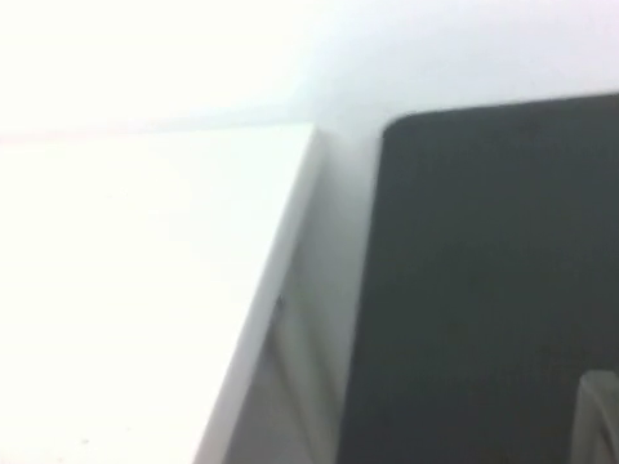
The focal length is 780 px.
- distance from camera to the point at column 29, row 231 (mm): 735
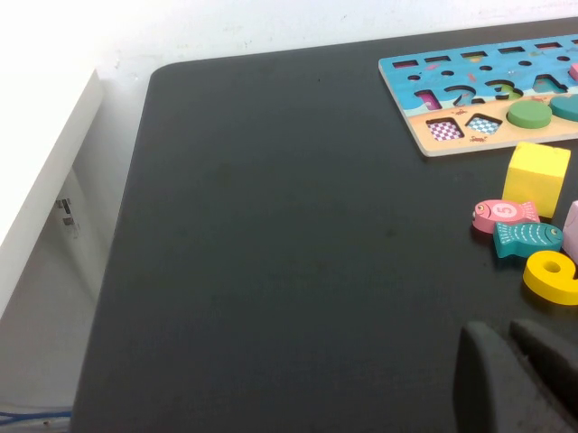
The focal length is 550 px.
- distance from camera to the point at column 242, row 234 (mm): 409
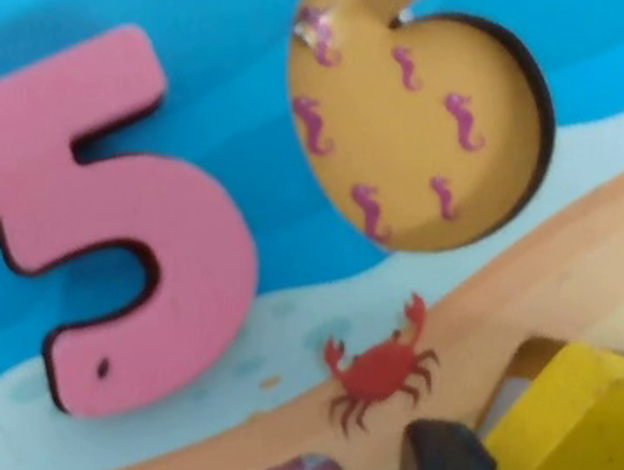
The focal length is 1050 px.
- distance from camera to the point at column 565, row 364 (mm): 121
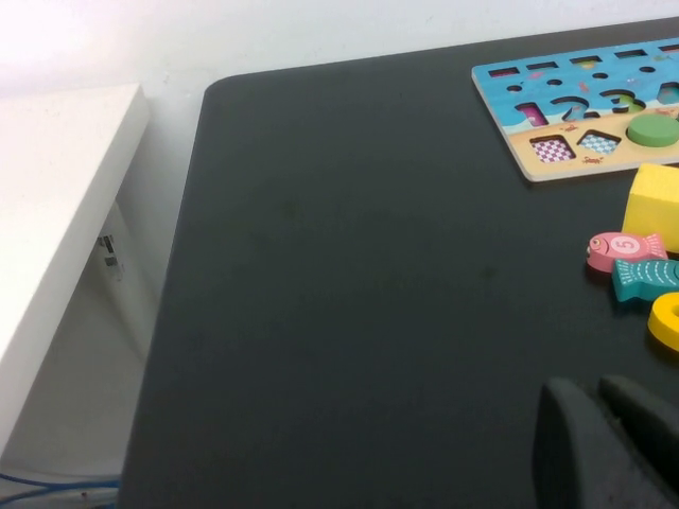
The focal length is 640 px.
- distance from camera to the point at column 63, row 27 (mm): 640
